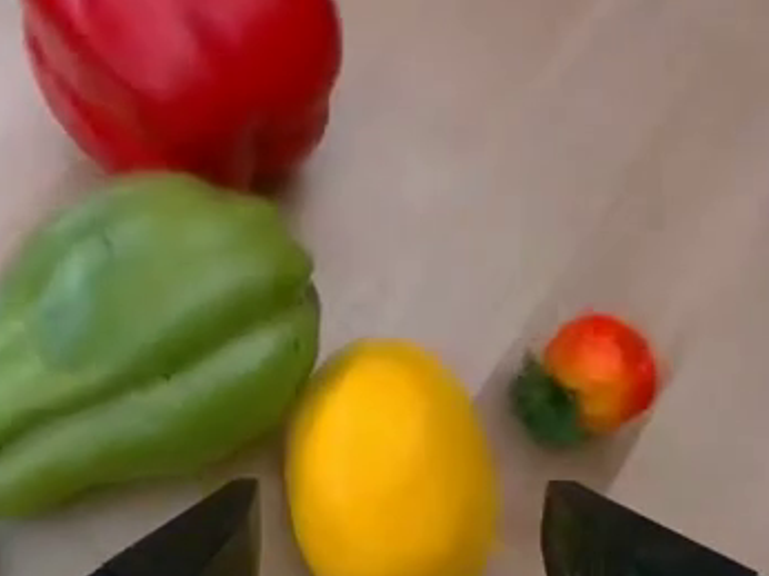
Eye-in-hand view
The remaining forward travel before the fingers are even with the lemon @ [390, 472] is 4.4 cm.
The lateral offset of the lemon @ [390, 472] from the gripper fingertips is 0.6 cm right.
